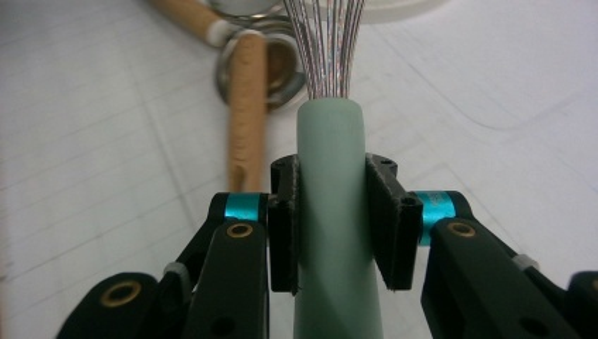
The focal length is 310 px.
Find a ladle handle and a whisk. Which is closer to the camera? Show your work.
Ladle handle: pixel (247, 93), depth ≈ 17.6 cm
Whisk: pixel (337, 305), depth ≈ 7.4 cm
Comparison: 7.4 < 17.6
Closer to the camera: whisk
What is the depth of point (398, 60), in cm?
21.4
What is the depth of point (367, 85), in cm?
20.5
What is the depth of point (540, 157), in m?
0.17
